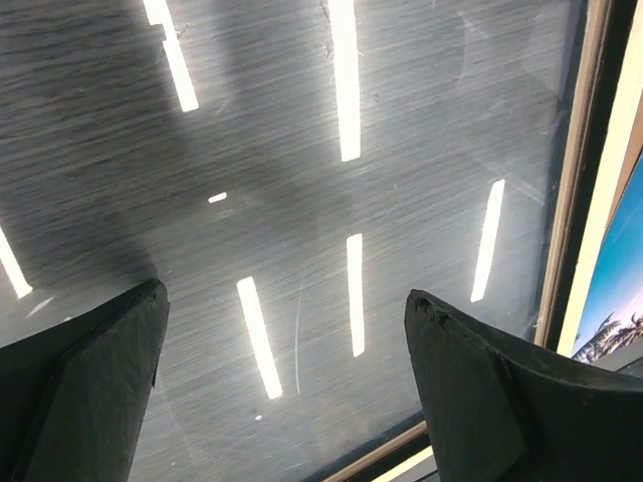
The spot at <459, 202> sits 19.7 centimeters from the camera.
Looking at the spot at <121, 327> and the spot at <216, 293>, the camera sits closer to the spot at <121, 327>.
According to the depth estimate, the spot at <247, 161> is 14.0 centimeters from the camera.
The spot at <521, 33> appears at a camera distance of 16.2 centimeters.
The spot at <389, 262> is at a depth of 19.9 centimeters.
